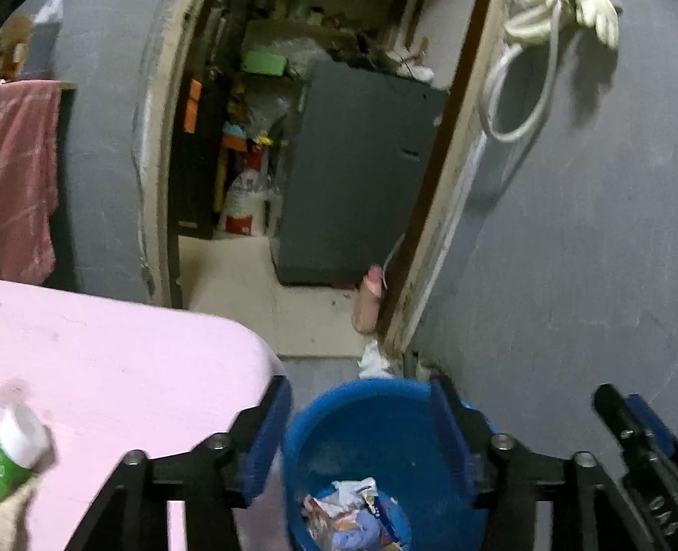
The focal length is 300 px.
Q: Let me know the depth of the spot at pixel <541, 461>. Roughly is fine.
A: roughly 6 centimeters
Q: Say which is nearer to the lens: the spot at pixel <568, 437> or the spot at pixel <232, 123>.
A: the spot at pixel <568, 437>
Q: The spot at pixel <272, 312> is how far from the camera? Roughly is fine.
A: roughly 104 centimeters
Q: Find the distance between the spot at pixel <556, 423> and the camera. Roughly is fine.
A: roughly 44 centimeters
